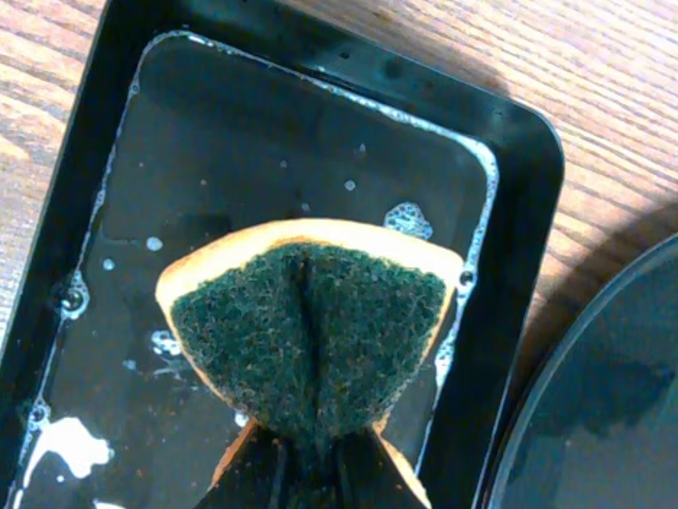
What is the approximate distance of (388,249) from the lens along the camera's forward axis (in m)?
0.086

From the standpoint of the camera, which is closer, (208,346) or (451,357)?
(208,346)

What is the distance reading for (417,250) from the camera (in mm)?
87

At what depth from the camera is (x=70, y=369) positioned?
7.09 inches

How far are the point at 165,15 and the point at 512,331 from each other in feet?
0.631

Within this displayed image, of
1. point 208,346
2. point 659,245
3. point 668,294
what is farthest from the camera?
point 668,294

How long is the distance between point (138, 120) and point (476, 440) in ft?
0.645

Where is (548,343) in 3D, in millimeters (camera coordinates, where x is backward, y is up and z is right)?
(-251, -46, 109)

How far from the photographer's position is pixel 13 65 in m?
0.174

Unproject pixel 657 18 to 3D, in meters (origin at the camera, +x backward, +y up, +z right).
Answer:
(-0.266, 0.129, 0.173)

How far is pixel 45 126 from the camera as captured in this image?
178 millimetres

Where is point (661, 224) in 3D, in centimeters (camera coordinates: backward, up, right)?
(-27.2, 1.7, 18.0)

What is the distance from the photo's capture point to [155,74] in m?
0.186

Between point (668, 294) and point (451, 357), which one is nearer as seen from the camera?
point (451, 357)

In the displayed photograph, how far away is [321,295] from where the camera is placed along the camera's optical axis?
3.24 inches

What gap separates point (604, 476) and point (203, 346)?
0.269 meters

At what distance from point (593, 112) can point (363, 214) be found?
0.142m

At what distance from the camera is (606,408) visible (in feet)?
0.854

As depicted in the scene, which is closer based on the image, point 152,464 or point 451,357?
point 152,464

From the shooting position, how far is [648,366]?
0.268 meters

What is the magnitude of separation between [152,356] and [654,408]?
269 mm

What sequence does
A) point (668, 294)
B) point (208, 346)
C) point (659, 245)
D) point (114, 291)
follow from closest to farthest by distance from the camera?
point (208, 346) → point (114, 291) → point (659, 245) → point (668, 294)

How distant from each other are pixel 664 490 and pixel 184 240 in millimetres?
297
